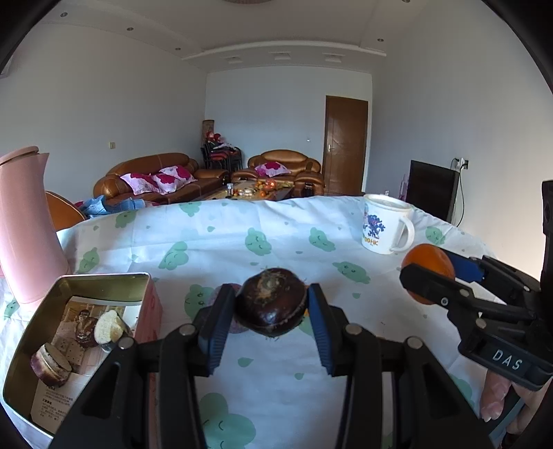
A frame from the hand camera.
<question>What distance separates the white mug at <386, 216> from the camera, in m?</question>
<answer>Around 0.33 m.</answer>
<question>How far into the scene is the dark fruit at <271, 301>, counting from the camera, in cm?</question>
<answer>Around 11 cm.</answer>
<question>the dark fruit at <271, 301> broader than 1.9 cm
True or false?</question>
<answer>True.</answer>
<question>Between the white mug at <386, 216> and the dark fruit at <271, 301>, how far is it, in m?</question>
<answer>Around 0.30 m.</answer>
